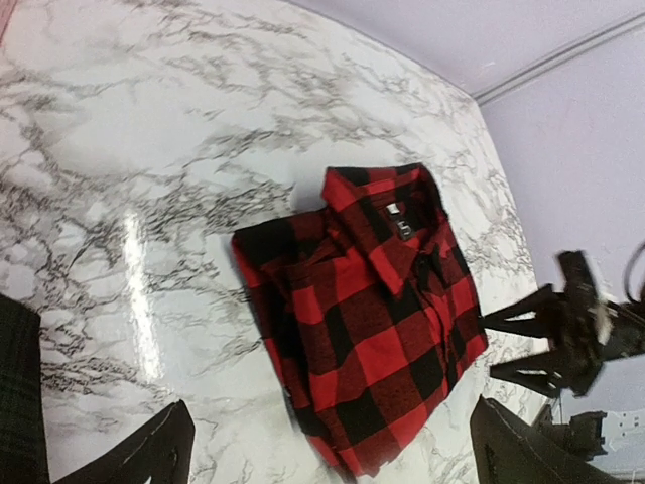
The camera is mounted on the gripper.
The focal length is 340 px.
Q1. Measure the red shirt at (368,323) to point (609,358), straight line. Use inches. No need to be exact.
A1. 9

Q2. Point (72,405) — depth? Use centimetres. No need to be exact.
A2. 14

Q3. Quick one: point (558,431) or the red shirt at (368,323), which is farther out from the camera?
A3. point (558,431)

